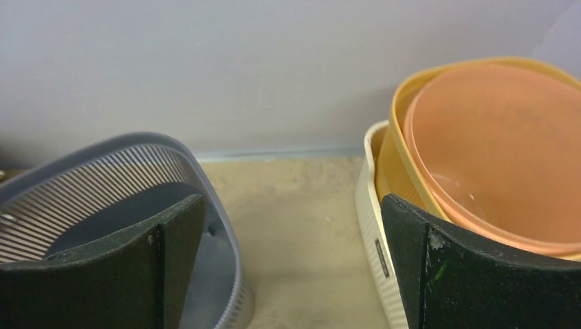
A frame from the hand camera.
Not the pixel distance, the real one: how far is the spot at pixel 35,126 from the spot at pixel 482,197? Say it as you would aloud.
eighty-three centimetres
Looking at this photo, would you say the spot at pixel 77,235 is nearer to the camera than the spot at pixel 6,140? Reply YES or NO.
YES
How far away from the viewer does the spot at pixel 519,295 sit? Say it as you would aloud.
six centimetres
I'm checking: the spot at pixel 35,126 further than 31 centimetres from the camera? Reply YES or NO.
YES
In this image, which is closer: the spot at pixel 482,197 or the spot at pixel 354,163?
the spot at pixel 482,197
